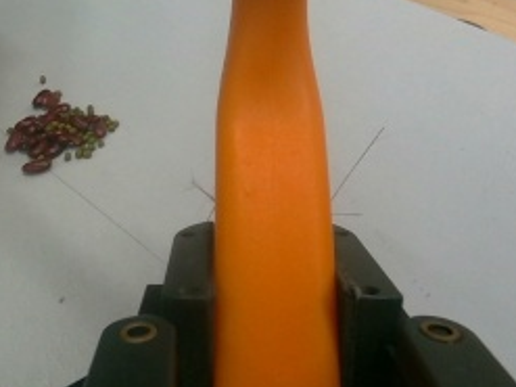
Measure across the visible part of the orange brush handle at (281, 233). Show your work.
Actual size ~ 2.3 cm
Edge pixels: (213, 235), (332, 233)
Size in the image = sqrt((332 - 213)**2 + (235 - 233)**2) = 119 px
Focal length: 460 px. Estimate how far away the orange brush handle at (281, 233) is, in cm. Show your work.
Depth = focal length * actual size / size in the image = 460 * 2.3 / 119 = 8.9 cm
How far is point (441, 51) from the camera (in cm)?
32.5
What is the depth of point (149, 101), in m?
0.297
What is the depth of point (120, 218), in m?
0.246
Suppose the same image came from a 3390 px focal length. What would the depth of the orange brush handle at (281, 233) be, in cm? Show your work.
Depth = focal length * actual size / size in the image = 3390 * 2.3 / 119 = 65.5 cm
